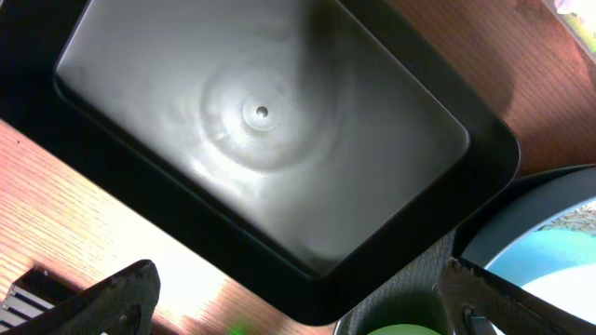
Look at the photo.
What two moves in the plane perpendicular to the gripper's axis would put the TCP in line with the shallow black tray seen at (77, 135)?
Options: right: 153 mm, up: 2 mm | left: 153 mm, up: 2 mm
left: 153 mm, up: 2 mm
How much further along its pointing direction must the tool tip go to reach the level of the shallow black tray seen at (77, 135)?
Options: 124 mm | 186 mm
124 mm
